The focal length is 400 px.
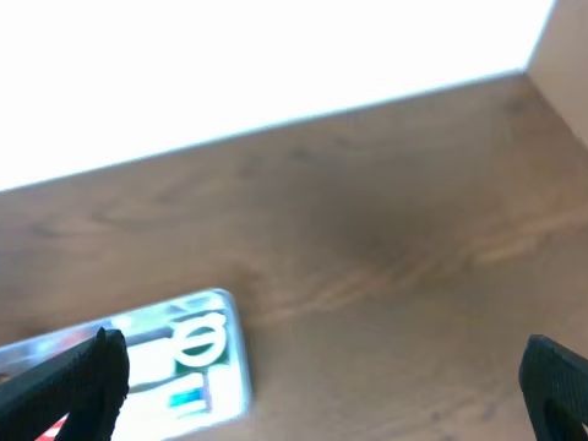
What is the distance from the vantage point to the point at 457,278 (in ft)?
1.712

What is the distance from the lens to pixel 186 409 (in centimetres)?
42.8

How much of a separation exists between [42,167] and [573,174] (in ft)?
2.790

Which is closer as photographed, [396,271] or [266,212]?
[396,271]

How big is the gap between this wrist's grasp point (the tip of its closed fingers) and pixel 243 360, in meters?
0.399

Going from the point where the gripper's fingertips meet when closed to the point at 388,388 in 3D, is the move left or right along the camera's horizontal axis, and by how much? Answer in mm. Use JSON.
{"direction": "right", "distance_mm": 106}

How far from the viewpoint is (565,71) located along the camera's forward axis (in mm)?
620

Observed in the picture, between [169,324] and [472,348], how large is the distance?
374mm

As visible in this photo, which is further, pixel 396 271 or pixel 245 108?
pixel 245 108

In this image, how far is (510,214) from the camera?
563mm

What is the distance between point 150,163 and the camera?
2.280 feet

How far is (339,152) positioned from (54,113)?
0.429 meters

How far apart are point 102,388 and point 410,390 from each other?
44.3 centimetres

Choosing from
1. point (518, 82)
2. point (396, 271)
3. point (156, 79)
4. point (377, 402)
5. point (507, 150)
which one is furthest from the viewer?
point (518, 82)

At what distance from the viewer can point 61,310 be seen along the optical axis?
22.34 inches

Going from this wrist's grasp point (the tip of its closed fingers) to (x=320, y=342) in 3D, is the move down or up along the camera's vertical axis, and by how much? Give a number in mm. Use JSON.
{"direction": "down", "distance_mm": 120}

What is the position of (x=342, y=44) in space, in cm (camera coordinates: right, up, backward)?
(7.5, 27.0, -60.3)

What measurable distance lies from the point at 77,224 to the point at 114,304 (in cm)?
16.1

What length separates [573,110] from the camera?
2.042ft

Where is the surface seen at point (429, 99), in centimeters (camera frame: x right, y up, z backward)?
(24.7, 21.9, -70.3)

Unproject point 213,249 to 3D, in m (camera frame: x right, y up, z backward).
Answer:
(-0.115, -0.042, -0.591)

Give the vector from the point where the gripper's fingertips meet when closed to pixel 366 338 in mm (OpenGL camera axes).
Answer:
(86, -115, -402)

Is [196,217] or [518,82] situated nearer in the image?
[196,217]

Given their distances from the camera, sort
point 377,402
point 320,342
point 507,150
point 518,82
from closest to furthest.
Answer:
point 377,402 < point 320,342 < point 507,150 < point 518,82

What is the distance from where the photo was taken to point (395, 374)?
470mm

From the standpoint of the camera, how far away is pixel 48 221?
0.653 m

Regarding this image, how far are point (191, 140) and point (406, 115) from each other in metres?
0.376
